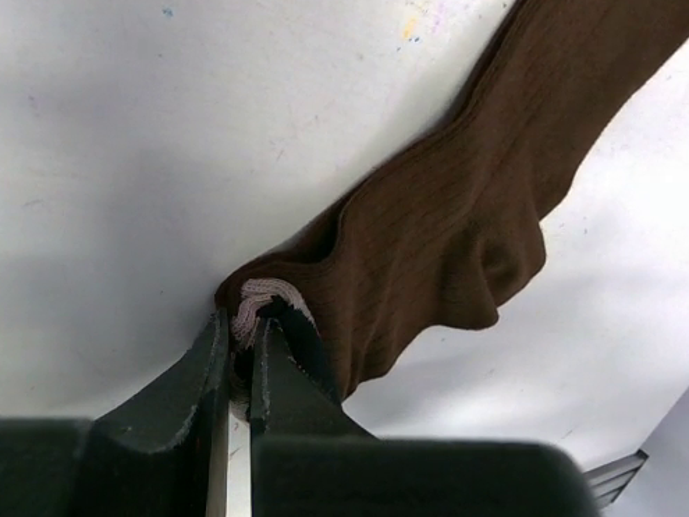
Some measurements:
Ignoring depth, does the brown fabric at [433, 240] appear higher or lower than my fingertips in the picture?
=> higher
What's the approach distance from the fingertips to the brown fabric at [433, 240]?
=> 37 mm
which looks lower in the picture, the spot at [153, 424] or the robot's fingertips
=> the spot at [153, 424]
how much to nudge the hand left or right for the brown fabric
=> right by 58 mm
